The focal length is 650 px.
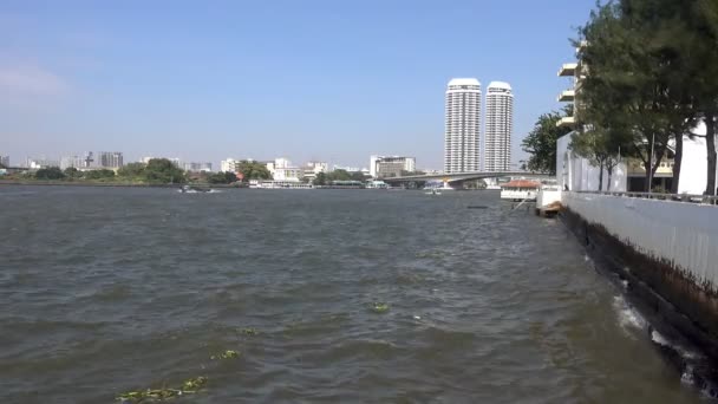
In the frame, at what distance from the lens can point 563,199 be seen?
54.7 m

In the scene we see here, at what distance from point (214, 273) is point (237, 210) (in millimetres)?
46342

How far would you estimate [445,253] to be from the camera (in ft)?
93.5

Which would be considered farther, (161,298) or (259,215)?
(259,215)

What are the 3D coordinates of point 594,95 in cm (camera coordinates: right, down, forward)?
(1235, -560, 3409)

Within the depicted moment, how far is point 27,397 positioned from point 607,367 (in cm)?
904

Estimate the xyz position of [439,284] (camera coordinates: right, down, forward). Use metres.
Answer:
(2.44, 2.48, 19.64)

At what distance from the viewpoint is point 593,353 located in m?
11.7

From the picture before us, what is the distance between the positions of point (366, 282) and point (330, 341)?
24.5ft

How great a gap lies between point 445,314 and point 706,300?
5564 mm

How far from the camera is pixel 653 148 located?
35219 mm

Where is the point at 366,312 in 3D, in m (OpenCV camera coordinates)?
(0.18, 2.58, 15.19)

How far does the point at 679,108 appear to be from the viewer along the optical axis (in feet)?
82.5

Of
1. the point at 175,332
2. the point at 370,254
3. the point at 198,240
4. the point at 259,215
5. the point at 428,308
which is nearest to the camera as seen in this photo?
the point at 175,332

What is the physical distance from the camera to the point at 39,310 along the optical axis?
1539 cm

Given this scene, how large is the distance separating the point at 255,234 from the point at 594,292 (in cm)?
2361

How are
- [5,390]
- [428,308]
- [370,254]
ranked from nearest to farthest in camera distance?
1. [5,390]
2. [428,308]
3. [370,254]

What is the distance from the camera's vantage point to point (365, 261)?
82.9ft

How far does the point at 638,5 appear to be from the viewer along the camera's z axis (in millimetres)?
22328

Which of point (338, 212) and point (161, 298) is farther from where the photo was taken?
point (338, 212)

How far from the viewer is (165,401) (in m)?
9.14

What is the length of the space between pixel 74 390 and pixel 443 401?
17.9 ft

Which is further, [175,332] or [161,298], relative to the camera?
[161,298]
